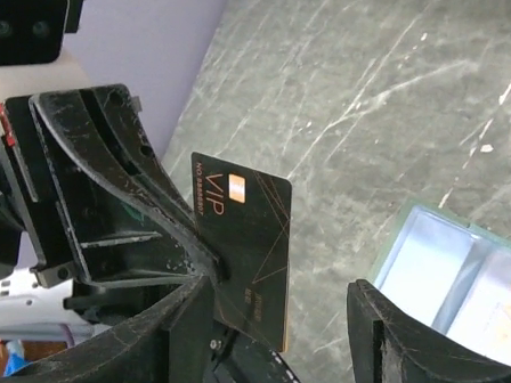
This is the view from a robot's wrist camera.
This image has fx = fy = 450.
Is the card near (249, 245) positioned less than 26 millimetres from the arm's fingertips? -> nope
